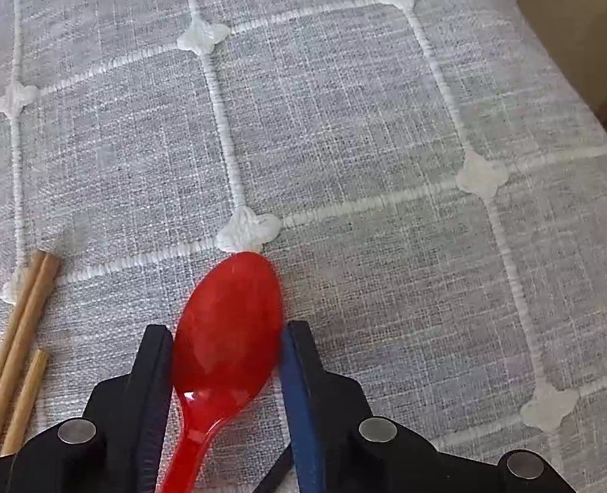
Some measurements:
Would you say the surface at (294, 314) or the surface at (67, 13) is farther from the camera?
surface at (67, 13)
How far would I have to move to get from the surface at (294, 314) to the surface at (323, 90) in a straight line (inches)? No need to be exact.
3
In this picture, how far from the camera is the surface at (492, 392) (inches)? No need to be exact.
5
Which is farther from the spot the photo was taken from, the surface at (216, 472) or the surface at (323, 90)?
surface at (323, 90)
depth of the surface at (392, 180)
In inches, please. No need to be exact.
5
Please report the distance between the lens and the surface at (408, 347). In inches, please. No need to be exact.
5
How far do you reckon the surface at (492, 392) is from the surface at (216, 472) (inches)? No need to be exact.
3
